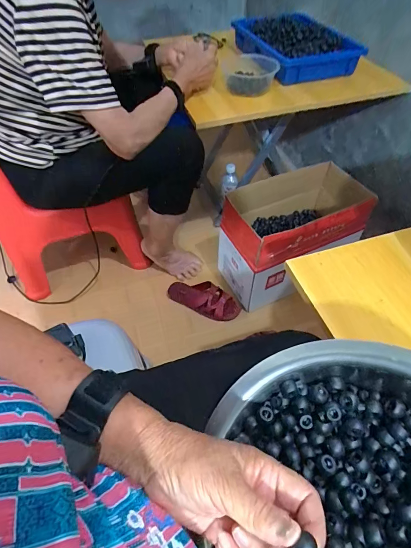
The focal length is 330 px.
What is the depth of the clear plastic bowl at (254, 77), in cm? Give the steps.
Edge pixels: (222, 69), (279, 69)
Actual size ≈ 15.9 cm
Size in pixels = 279 - 222 = 57 px
Distance = focal length * actual size / size in pixels = 330 * 15.9 / 57 = 92.1 cm
